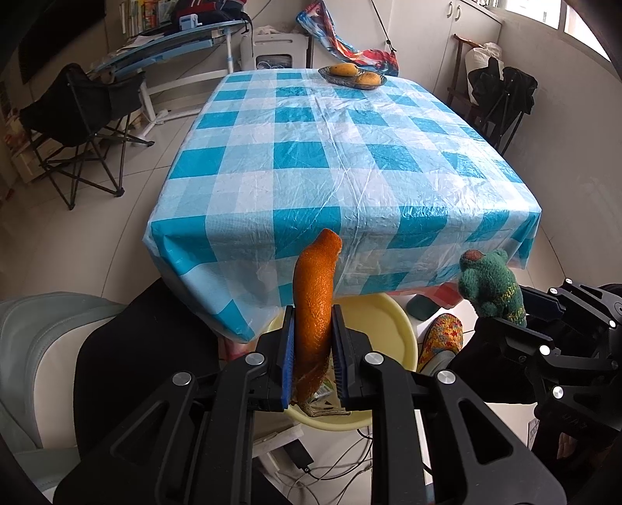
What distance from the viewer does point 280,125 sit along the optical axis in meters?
0.278

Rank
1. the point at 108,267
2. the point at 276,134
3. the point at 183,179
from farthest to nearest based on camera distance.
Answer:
the point at 108,267 → the point at 276,134 → the point at 183,179

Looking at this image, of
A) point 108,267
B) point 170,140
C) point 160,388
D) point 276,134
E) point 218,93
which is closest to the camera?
point 160,388

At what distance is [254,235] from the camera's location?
191 mm

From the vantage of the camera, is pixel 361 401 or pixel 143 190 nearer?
pixel 361 401

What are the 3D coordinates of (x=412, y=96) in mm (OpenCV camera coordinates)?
(223, -336, 402)

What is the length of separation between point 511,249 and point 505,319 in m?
0.271

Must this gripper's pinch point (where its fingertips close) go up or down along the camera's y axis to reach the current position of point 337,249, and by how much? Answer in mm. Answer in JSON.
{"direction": "up", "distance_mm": 36}

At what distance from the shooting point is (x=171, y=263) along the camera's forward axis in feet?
0.628

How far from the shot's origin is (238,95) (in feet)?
1.143

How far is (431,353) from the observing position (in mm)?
449

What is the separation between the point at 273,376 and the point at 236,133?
281 mm

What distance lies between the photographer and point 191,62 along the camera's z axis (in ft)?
3.317

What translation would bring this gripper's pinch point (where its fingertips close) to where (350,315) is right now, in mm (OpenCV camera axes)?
(77, 83, 306)

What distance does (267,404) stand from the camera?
6.5 centimetres

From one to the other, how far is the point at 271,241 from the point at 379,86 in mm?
421

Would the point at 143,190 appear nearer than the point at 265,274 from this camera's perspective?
No

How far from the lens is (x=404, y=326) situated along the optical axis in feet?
1.039

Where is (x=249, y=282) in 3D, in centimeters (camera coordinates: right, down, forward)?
(-6.1, 3.1, 24.1)

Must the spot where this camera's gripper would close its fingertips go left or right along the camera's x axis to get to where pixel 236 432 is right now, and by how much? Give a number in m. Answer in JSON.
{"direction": "left", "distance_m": 0.018}

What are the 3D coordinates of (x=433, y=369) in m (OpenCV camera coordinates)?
(0.257, 0.243, 0.405)

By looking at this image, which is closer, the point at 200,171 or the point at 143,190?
the point at 200,171

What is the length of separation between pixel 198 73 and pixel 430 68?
1.447m

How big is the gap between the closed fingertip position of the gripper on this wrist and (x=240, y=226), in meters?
0.094

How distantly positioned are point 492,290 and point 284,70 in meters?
0.595

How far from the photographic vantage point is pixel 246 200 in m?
0.194

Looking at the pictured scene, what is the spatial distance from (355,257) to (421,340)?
17.69 inches
